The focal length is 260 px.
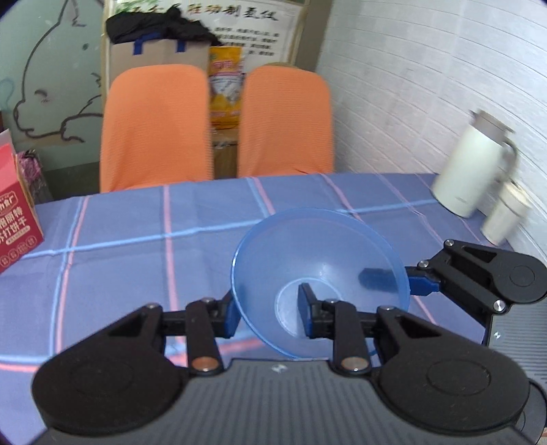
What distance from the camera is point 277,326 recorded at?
0.451 feet

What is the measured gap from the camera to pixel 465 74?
0.485 meters

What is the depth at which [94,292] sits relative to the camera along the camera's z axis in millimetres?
230

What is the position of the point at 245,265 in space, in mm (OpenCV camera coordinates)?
(-20, 21, 139)

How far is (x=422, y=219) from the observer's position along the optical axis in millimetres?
467

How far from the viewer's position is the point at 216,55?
91.9 centimetres

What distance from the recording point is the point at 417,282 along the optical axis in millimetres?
148

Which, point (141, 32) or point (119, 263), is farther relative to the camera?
point (141, 32)

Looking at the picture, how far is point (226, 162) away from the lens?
105.1 centimetres

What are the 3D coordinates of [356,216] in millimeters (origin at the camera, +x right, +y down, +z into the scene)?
(127, -19, 426)

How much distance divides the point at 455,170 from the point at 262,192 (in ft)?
1.458

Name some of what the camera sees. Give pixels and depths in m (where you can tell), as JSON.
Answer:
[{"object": "blue tablecloth", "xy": [137, 246], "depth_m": 0.292}, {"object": "translucent blue plastic bowl", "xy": [320, 274], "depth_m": 0.165}, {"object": "white brick wall", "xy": [427, 68], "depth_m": 0.599}, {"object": "white kettle", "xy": [475, 164], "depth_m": 0.439}, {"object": "white cup", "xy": [506, 216]}]

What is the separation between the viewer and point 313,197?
441mm

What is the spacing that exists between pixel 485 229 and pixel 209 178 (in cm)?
79.7

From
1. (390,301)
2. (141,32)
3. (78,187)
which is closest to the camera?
(390,301)

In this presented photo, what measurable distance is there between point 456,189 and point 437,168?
215 mm

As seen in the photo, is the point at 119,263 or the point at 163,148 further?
the point at 163,148

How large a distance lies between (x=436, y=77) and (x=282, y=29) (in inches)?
31.22
